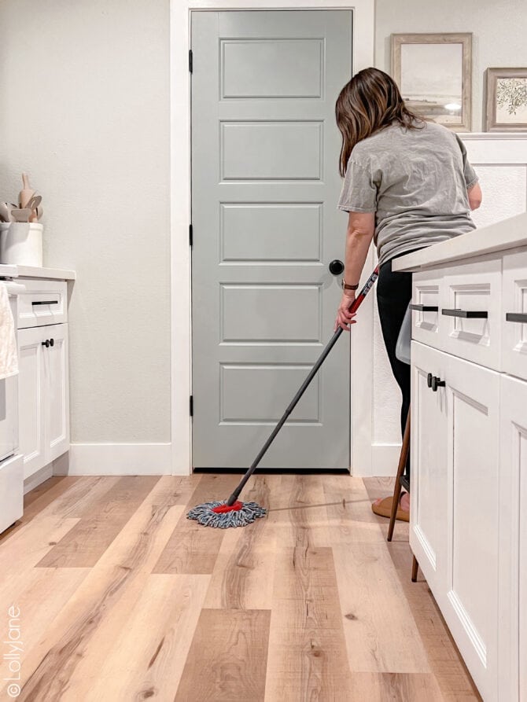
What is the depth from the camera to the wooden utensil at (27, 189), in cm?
322.3
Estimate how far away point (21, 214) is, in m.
3.180
